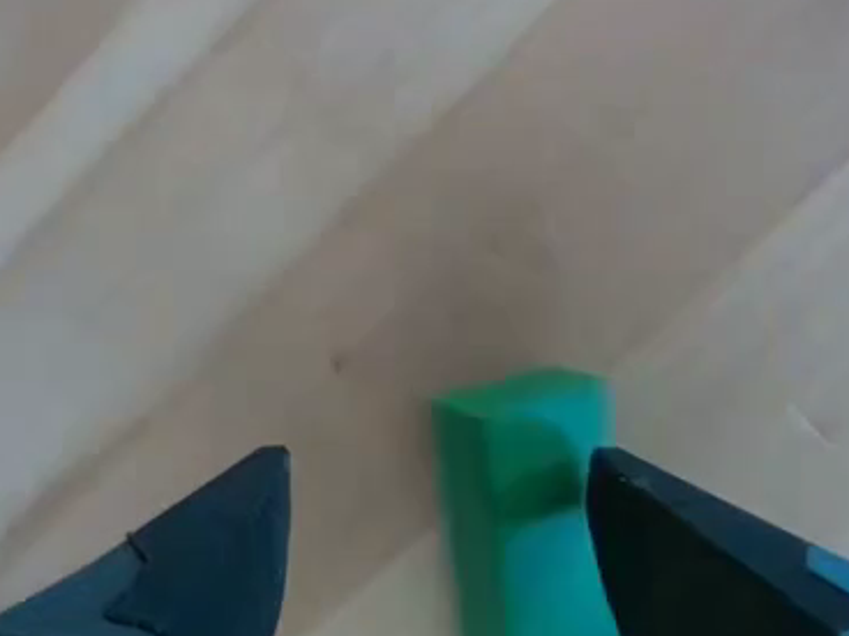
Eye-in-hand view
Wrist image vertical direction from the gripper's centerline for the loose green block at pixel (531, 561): down
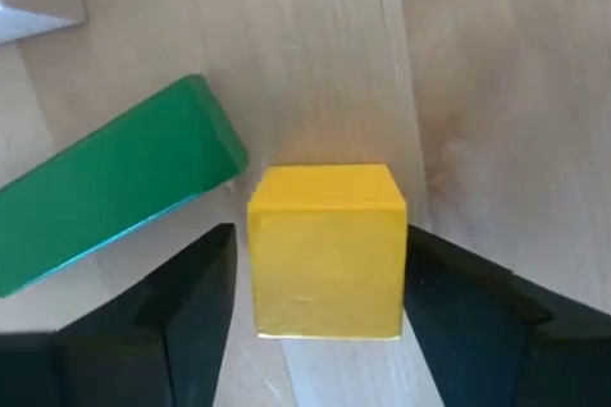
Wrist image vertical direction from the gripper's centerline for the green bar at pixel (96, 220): up
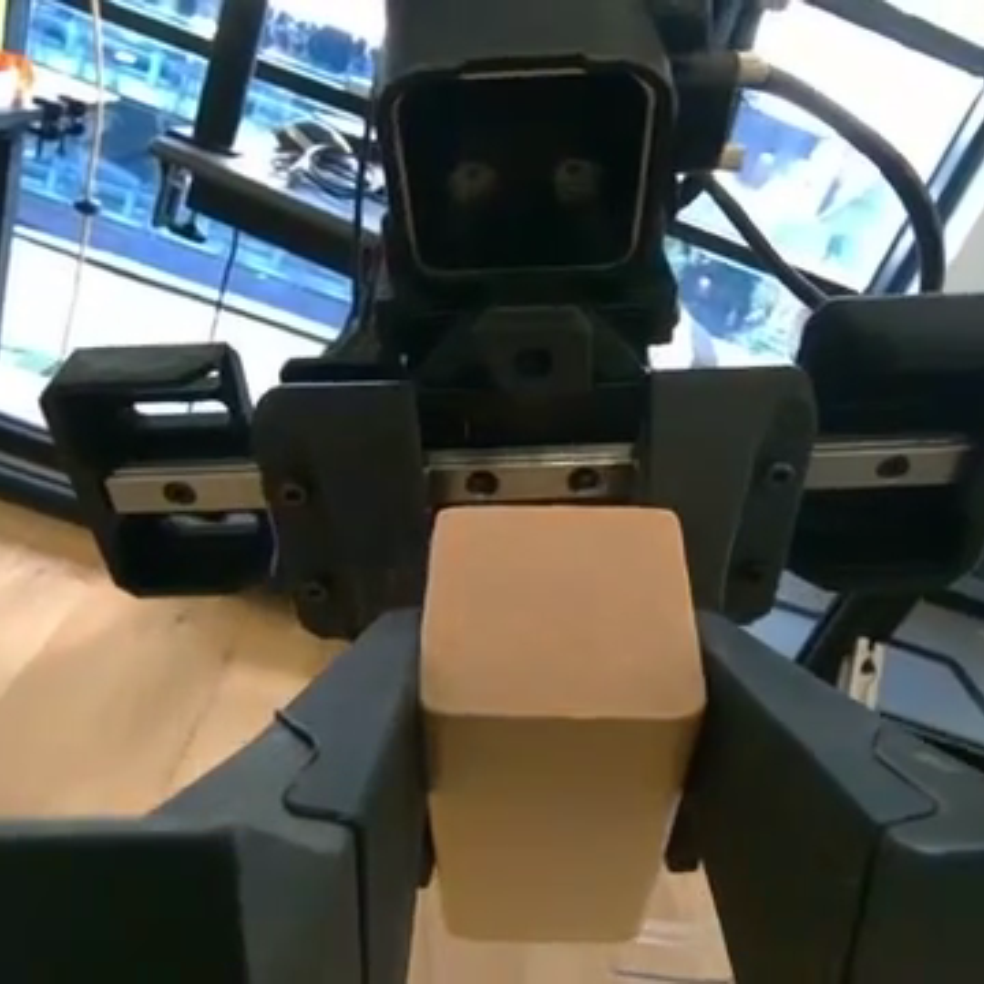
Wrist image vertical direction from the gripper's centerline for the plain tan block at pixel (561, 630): up
